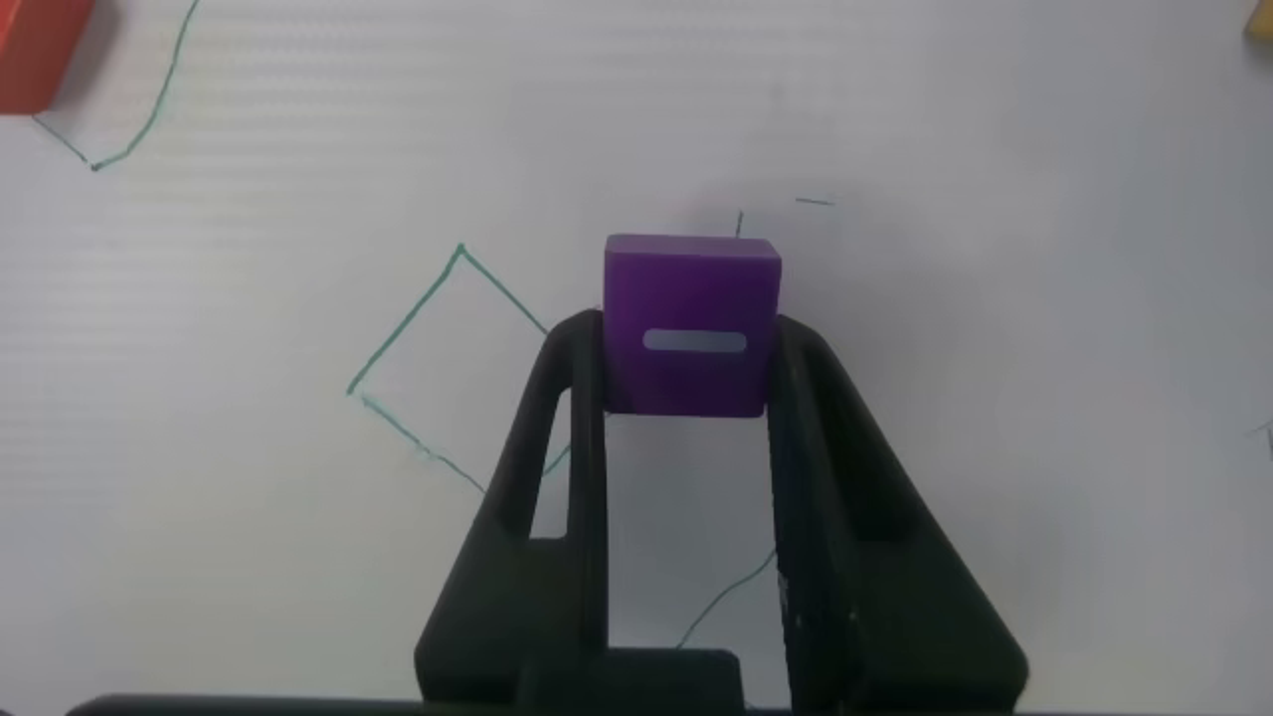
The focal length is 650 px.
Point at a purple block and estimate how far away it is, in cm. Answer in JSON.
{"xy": [691, 285], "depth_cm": 11.0}
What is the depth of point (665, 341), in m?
0.115
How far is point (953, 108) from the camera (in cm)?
13.1
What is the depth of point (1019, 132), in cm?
13.3
